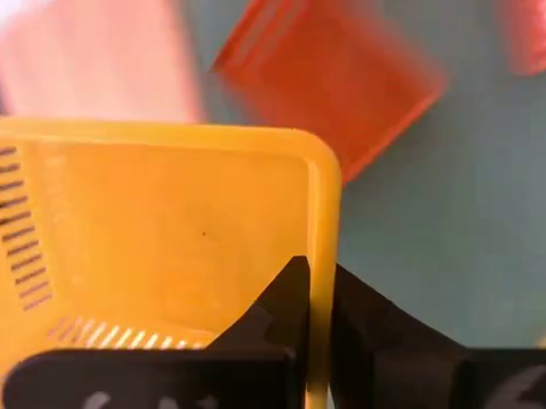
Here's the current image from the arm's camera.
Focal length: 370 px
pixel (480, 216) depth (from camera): 316 mm
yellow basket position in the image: (127, 238)
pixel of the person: not in view
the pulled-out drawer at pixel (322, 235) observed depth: not in this picture
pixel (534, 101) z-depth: 285 mm
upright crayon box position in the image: upright crayon box not found
